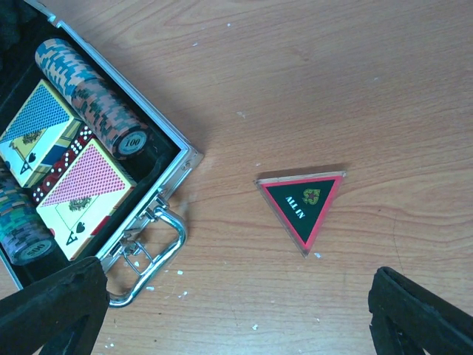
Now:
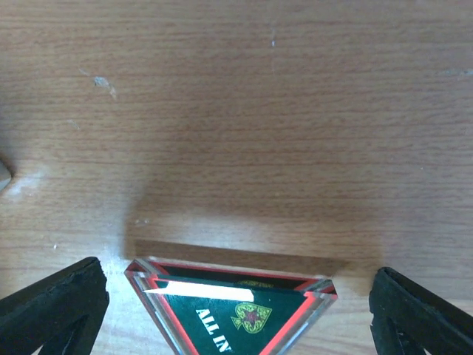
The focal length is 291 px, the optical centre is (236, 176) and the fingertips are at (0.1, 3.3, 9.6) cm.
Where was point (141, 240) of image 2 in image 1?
[258, 173]
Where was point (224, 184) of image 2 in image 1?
[290, 140]
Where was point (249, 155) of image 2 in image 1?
[298, 127]
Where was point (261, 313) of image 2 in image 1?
[316, 192]
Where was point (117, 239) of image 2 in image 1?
[247, 175]
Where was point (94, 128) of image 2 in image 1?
[236, 130]
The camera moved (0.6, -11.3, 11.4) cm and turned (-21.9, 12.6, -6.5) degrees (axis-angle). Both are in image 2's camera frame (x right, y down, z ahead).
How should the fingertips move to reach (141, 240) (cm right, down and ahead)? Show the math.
Same point in image 1: (258, 173)
Lens distortion: small
With the camera's turn undone = (258, 173) rotated by (21.9, -12.6, 6.5) degrees = (199, 54)
Shift in y = 54 - 240 = -186 px
Pixels from centre = 54 - 176 = -122 px
Depth = (focal length × move down - pixels from centre × move ahead) / shift = (291 × (-11.3) - (-122) × 11.4) / (-186) = (-3288.3 - (-1390.8)) / (-186) = -1897.5 / (-186) = 10.2 cm
Right of the camera = (x - centre x) × depth / focal length = (141 - 236) × 10.2 / 291 = -3.3 cm
Down from the camera = (y - centre y) × depth / focal length = (240 - 176) × 10.2 / 291 = 2.2 cm
From the fingertips = (right, down, depth) - fingertips = (-3.3, 2.2, 10.2) - (0.1, 3.3, 9.6) = (-3.4, -1.1, 0.6) cm
Is that point where the fingertips would close? maybe
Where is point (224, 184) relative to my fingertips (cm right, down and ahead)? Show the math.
Same point in image 1: (290, 140)
Lens distortion: small
With the camera's turn undone = (290, 140) rotated by (21.9, -12.6, 6.5) degrees = (238, 21)
Shift in y = 21 - 184 = -163 px
Pixels from centre = 21 - 176 = -155 px
Depth = (focal length × move down - pixels from centre × move ahead) / shift = (291 × (-11.3) - (-155) × 11.4) / (-163) = (-3288.3 - (-1767)) / (-163) = -1521.3 / (-163) = 9.3 cm
Right of the camera = (x - centre x) × depth / focal length = (224 - 236) × 9.3 / 291 = -0.4 cm
Down from the camera = (y - centre y) × depth / focal length = (184 - 176) × 9.3 / 291 = 0.3 cm
From the fingertips = (right, down, depth) - fingertips = (-0.4, 0.3, 9.3) - (0.1, 3.3, 9.6) = (-0.5, -3.0, -0.3) cm
Is that point where the fingertips would close? no
